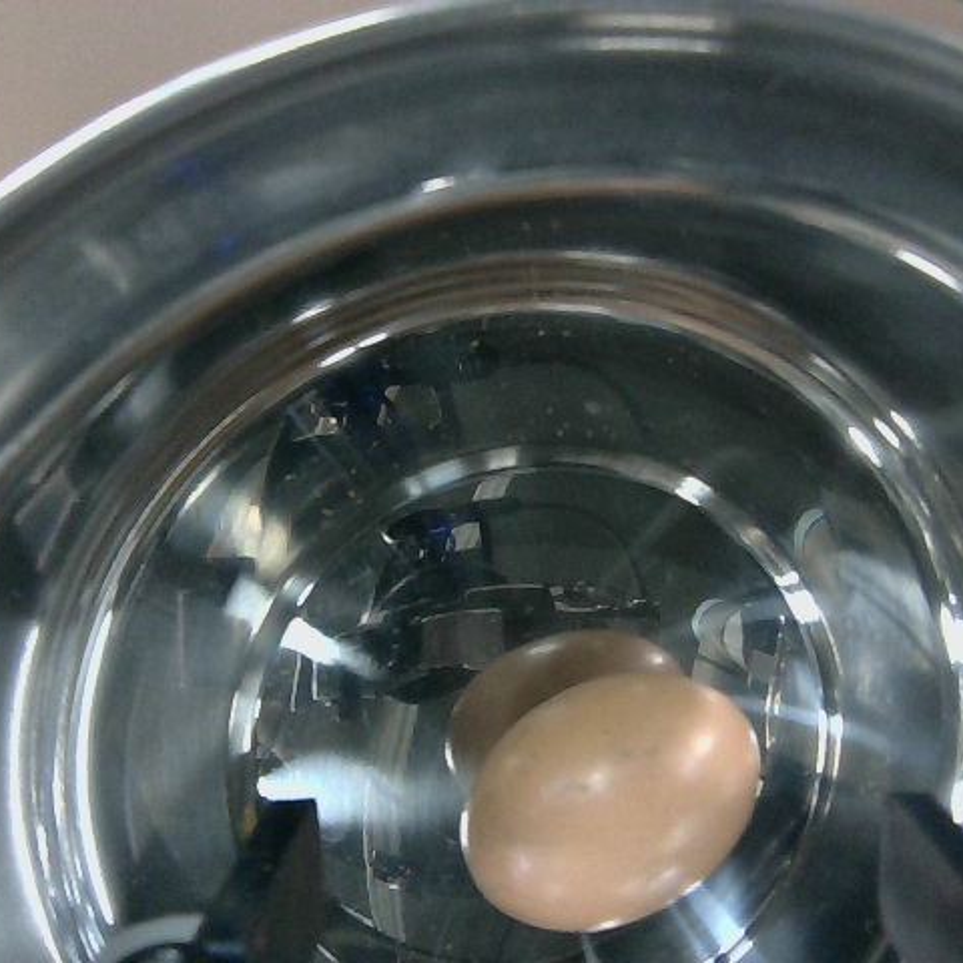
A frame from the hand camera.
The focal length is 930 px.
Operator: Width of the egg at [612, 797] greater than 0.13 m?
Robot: no
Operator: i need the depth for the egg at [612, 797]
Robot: I'd say 0.159 m.
